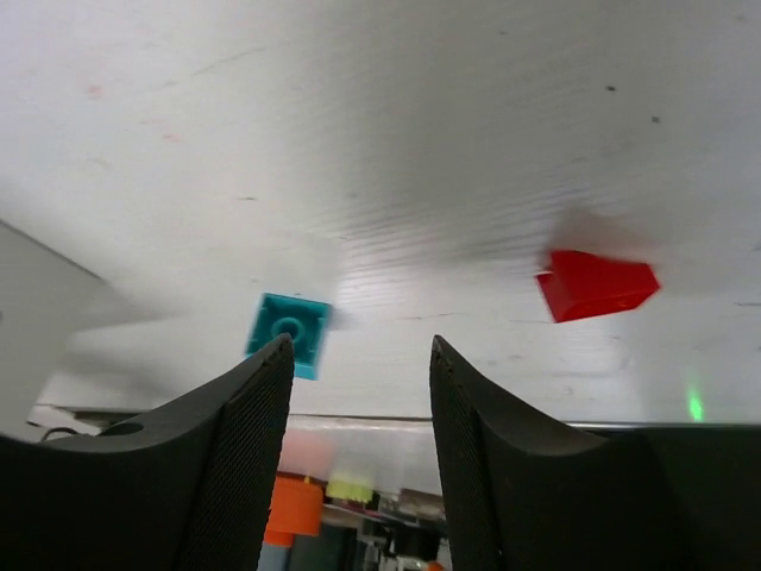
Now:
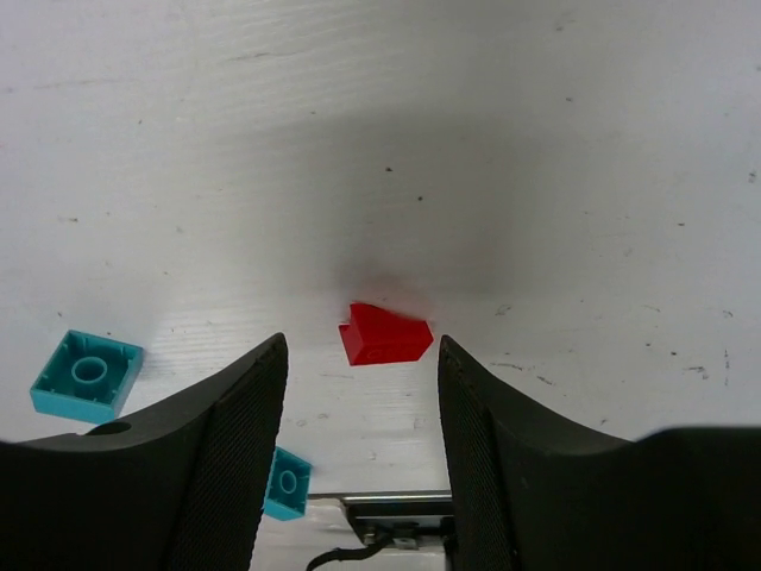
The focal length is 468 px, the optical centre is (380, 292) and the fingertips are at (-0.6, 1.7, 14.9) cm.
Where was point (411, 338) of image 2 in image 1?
[631, 287]
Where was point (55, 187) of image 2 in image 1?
[229, 170]
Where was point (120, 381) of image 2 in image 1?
[315, 338]
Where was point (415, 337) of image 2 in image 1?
[633, 287]
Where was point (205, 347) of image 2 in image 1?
[389, 301]
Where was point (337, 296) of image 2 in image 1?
[535, 246]
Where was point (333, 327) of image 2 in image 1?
[529, 276]
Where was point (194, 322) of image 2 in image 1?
[376, 280]
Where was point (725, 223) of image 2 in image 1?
out of view
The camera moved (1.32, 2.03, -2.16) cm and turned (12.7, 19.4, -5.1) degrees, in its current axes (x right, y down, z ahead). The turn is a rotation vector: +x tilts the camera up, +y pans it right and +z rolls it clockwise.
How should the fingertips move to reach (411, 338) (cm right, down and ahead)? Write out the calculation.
Same point in image 1: (631, 287)
Lens distortion: small
With the camera's turn undone = (631, 287) rotated by (-12.7, -19.4, 5.1) degrees = (451, 402)
Parallax in y = 402 - 338 = 64 px
Pixels from centre = 402 - 292 = 110 px
Depth = (focal length * move down - pixels from centre * move ahead) / parallax = (468 * 2.03 - 110 * (-2.16)) / 64 = (950.04 - (-237.6)) / 64 = 1187.64 / 64 = 18.6 cm
Right of the camera = (x - centre x) * depth / focal length = (411 - 380) * 18.6 / 468 = 1.2 cm
Down from the camera = (y - centre y) * depth / focal length = (338 - 292) * 18.6 / 468 = 1.8 cm
Offset = (right, down, depth) - fingertips = (1.2, 1.8, 18.6) - (-0.6, 1.7, 14.9) = (1.8, 0.1, 3.7) cm
Is that point where the fingertips would close? no
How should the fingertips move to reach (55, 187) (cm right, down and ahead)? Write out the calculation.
Same point in image 1: (229, 170)
Lens distortion: small
With the camera's turn undone = (229, 170) rotated by (-12.7, -19.4, 5.1) degrees = (44, 243)
Parallax in y = 243 - 187 = 56 px
Pixels from centre = 243 - 292 = -49 px
Depth = (focal length * move down - pixels from centre * move ahead) / parallax = (468 * 2.03 - (-49) * (-2.16)) / 56 = (950.04 - 105.84) / 56 = 844.2 / 56 = 15.1 cm
Right of the camera: about -10.7 cm
Down from the camera: about -3.4 cm
Offset = (right, down, depth) - fingertips = (-10.7, -3.4, 15.1) - (-0.6, 1.7, 14.9) = (-10.1, -5.1, 0.2) cm
Is that point where the fingertips would close? no
